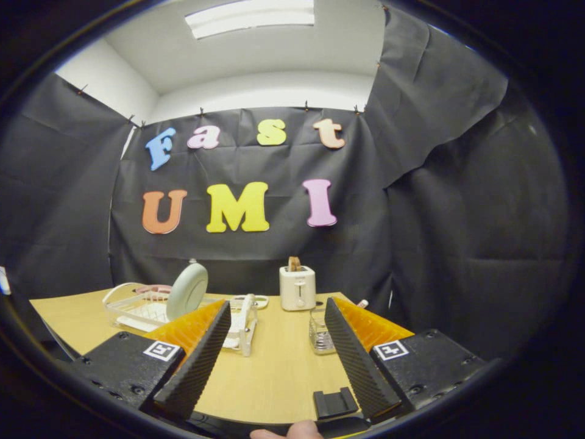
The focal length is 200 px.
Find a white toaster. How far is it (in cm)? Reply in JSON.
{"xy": [297, 287], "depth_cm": 63.9}
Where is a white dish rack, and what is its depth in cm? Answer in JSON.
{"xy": [141, 311], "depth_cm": 43.1}
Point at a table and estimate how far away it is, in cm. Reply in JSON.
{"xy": [275, 366], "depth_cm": 27.3}
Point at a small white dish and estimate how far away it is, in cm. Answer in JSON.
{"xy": [262, 302], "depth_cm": 71.5}
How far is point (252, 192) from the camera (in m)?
1.091
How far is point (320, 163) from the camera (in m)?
1.138
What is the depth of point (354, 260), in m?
1.028
